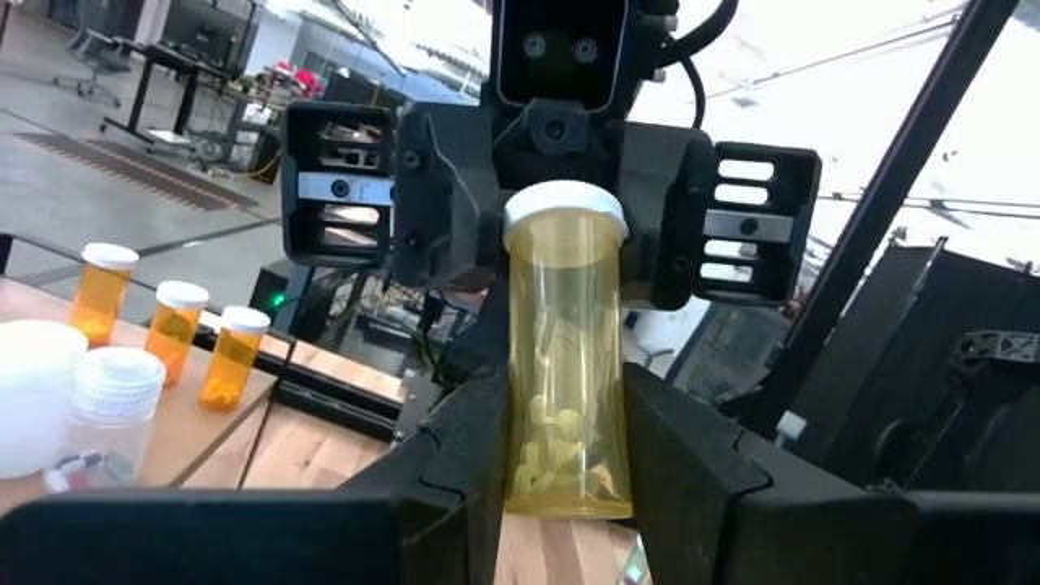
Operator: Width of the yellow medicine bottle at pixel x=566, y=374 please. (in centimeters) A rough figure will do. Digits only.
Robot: 2
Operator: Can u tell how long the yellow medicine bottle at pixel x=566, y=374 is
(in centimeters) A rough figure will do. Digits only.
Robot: 7
